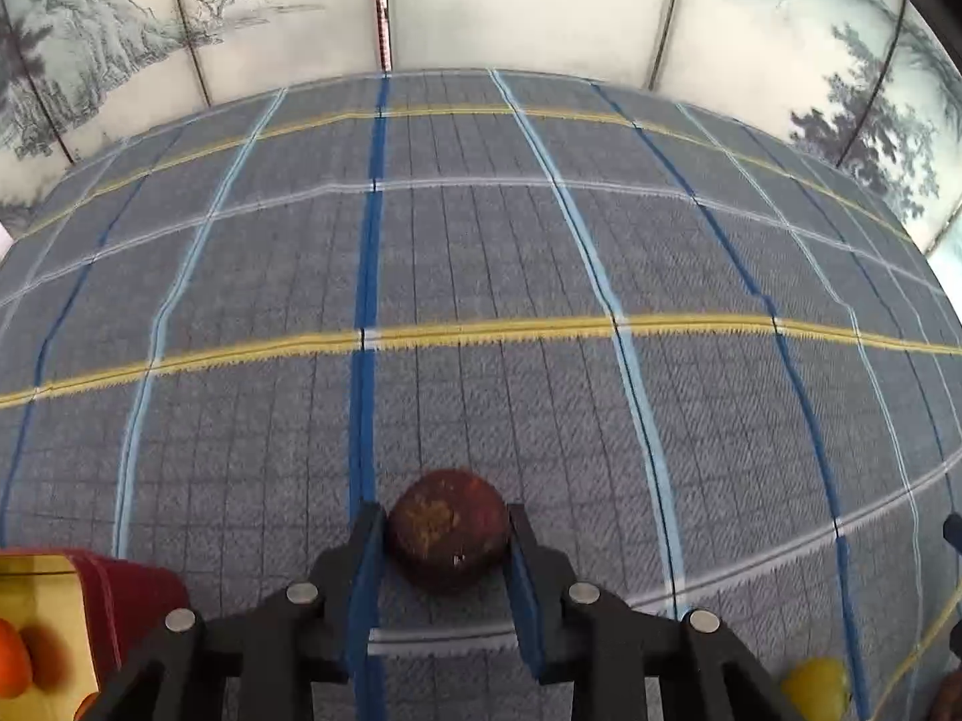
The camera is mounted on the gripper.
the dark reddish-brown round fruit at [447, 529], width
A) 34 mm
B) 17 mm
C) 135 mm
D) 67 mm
A)

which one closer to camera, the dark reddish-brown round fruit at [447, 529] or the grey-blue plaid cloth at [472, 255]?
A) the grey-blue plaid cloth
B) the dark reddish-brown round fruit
B)

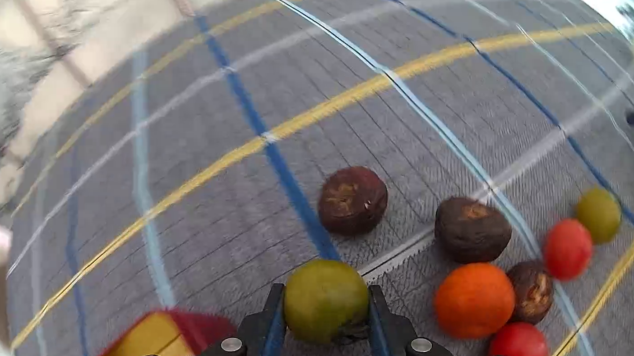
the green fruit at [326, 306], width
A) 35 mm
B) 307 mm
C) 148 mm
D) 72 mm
A)

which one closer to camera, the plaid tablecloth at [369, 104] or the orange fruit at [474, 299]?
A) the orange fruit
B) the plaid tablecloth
A)

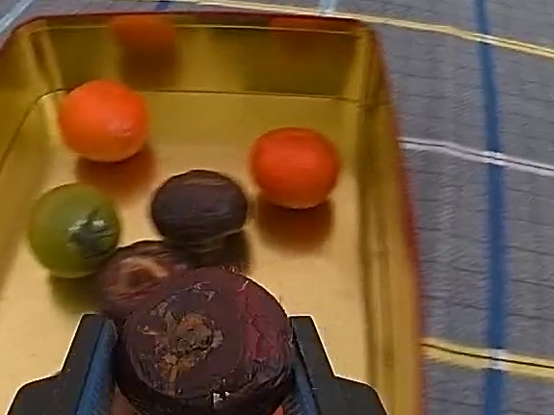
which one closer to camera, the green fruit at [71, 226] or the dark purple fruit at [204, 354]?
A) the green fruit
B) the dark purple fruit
B)

